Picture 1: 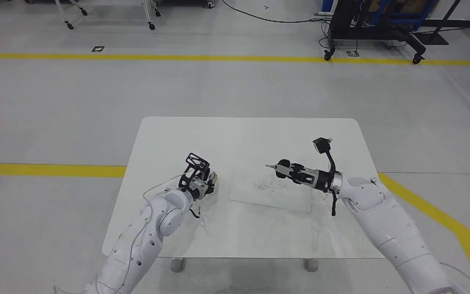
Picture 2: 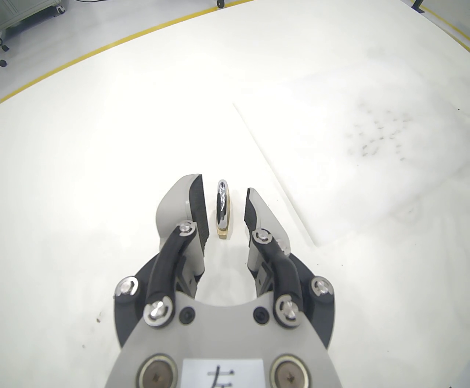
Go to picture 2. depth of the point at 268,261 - 7.6 cm
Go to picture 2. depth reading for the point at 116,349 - 13.9 cm
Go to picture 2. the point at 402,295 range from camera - 15.4 cm
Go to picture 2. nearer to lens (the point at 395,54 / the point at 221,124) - The point at 221,124
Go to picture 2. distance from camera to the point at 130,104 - 21.8 cm
